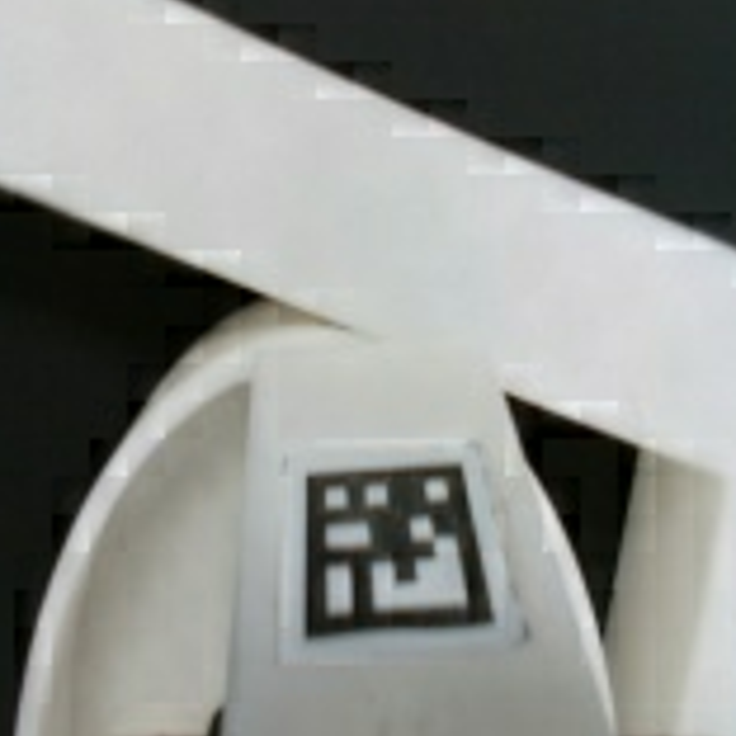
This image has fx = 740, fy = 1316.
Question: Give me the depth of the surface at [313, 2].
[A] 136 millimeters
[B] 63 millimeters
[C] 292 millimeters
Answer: A

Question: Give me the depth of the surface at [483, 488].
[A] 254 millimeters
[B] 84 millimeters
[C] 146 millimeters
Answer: B

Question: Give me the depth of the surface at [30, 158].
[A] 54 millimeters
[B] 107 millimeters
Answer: B

